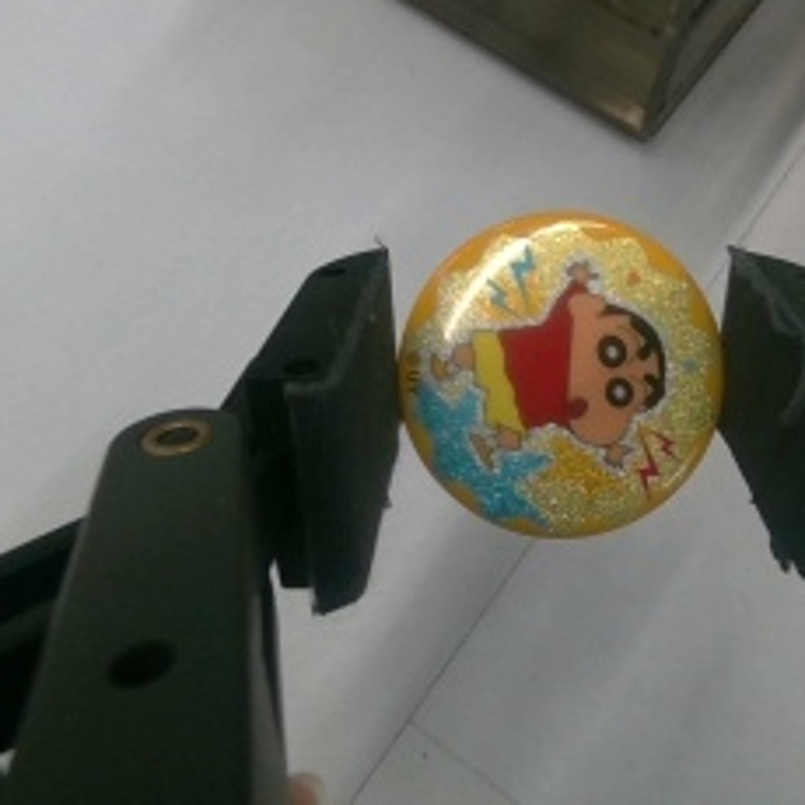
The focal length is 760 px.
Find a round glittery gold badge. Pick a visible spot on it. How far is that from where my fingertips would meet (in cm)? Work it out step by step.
Where the fingertips would meet: at (541, 352), depth ≈ 10.8 cm
Round glittery gold badge: at (561, 369), depth ≈ 9.2 cm
Forward = object depth - fingertip depth = 9.2 - 10.8 = -1.6 cm
Right of the fingertips ≈ 0.2 cm
Down from the fingertips ≈ 0.3 cm
Straight-line distance = sqrt(forward^2 + right^2 + down^2) = sqrt((-1.6)^2 + 0.2^2 + 0.3^2) = 1.6 cm
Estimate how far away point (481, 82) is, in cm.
19.9
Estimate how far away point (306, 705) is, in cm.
14.7
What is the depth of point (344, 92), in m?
0.196
